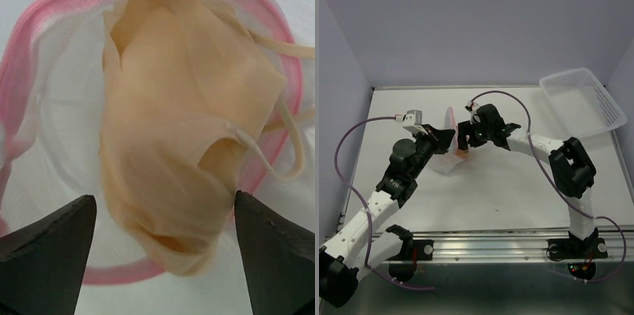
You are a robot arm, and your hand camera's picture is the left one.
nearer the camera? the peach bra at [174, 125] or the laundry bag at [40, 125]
peach bra
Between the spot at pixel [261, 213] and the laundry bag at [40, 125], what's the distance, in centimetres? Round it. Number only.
26
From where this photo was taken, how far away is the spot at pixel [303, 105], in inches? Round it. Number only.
7
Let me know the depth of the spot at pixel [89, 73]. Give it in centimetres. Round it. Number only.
28
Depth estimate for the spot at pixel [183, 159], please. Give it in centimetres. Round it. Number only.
14
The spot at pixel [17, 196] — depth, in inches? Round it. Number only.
13
